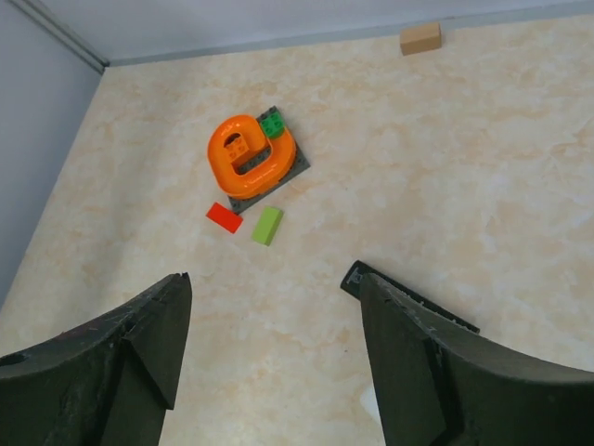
the spot at 401,308 observed depth: 10.6 cm.
depth gap the spot at 62,250 vs the spot at 427,287: 28.4 cm.
distance the spot at 62,250 to the spot at 438,230: 65.6 cm.
